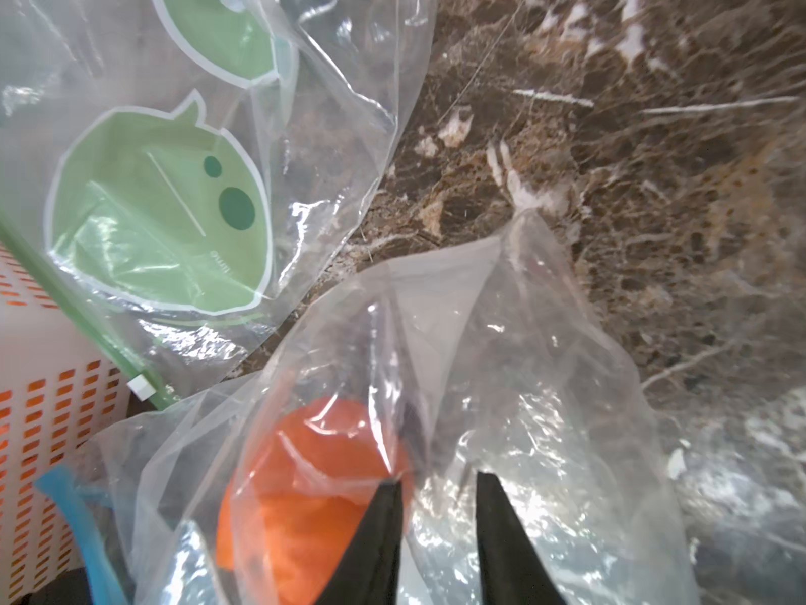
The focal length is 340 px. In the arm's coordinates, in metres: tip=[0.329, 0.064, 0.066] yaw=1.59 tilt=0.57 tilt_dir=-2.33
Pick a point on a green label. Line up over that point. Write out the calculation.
Green label: pixel (155, 219)
Spot straight below the gripper: (494, 418)
Gap right in the picture ≈ -0.147 m
Gap up in the picture ≈ 0.080 m
Picture right, in the arm's axes = (cos(yaw), sin(yaw)) = (cos(1.59), sin(1.59)) = (-0.019, 1.000)
Picture up, in the arm's axes = (-sin(yaw), cos(yaw)) = (-1.000, -0.019)
Move = gap right * picture right + gap up * picture up = -0.147 * (-0.019, 1.000) + 0.080 * (-1.000, -0.019) = (-0.077, -0.149) m
New position = tip + move = (0.329, 0.064) + (-0.077, -0.149) = (0.252, -0.085) m
Length of the move = sqrt((-0.077)^2 + (-0.149)^2) = 0.168 m
Lined up to begin with (within 0.02 m)? 0.168 >= 0.02, so no
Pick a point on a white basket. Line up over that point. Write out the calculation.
White basket: pixel (42, 391)
Spot straight below the gripper: (494, 418)
Gap right in the picture ≈ -0.246 m
Gap up in the picture ≈ -0.007 m, ignoring height (the point only appears above the landing spot because of the viewpoint)
Picture right, in the arm's axes = (cos(yaw), sin(yaw)) = (cos(1.59), sin(1.59)) = (-0.019, 1.000)
Picture up, in the arm's axes = (-sin(yaw), cos(yaw)) = (-1.000, -0.019)
Move = gap right * picture right + gap up * picture up = -0.246 * (-0.019, 1.000) + (-0.007) * (-1.000, -0.019) = (0.012, -0.246) m
New position = tip + move = (0.329, 0.064) + (0.012, -0.246) = (0.341, -0.182) m
Length of the move = sqrt(0.012^2 + (-0.246)^2) = 0.246 m
Lined up to begin with (within 0.02 m)? 0.246 >= 0.02, so no
